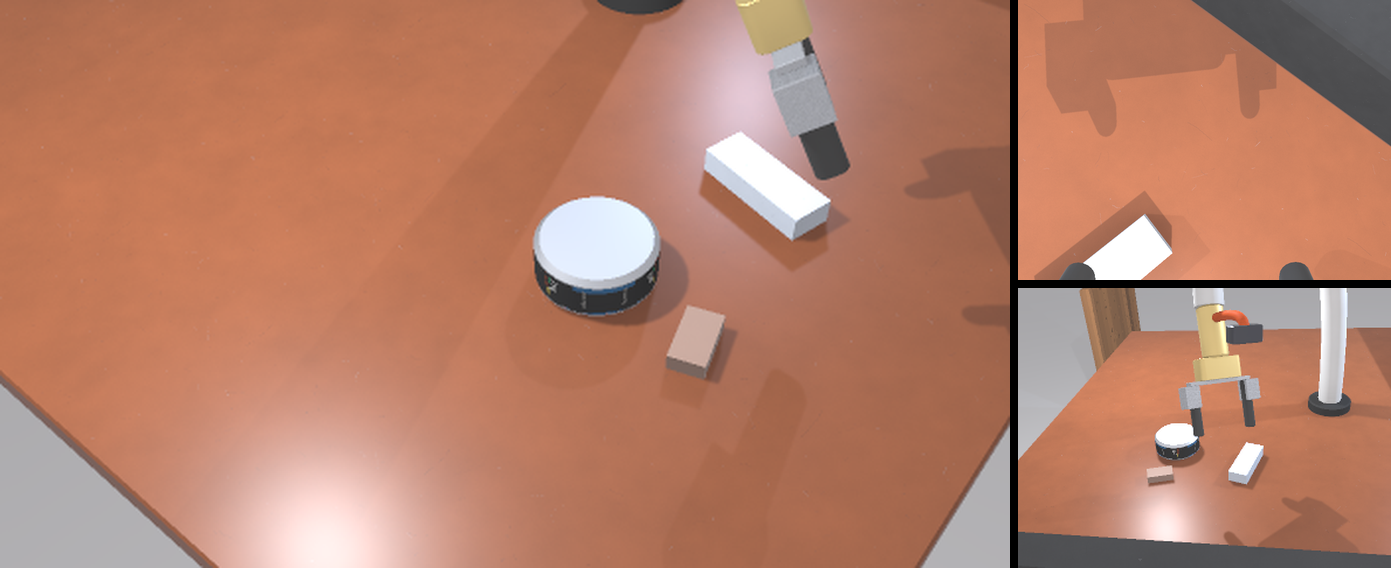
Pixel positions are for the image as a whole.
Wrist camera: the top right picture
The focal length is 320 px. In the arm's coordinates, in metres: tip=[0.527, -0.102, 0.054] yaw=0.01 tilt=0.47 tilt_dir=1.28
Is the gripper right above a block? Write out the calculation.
Block: pixel (1130, 253)
Spot straight below the gripper: (1176, 243)
Error right in the picture: about -0.032 m
Error up in the picture: about -0.002 m
Picture right, in the arm's axes = (cos(yaw), sin(yaw)) = (cos(0.01), sin(0.01)) = (1.000, 0.010)
Picture up, in the arm's axes = (-sin(yaw), cos(yaw)) = (-0.010, 1.000)
Move = error right * picture right + error up * picture up = -0.032 * (1.000, 0.010) + (-0.002) * (-0.010, 1.000) = (-0.032, -0.002) m
New position = tip + move = (0.527, -0.102) + (-0.032, -0.002) = (0.495, -0.104) m
Length of the move = sqrt((-0.032)^2 + (-0.002)^2) = 0.032 m
Lined up (within 0.02 m)? 0.032 >= 0.02, so no
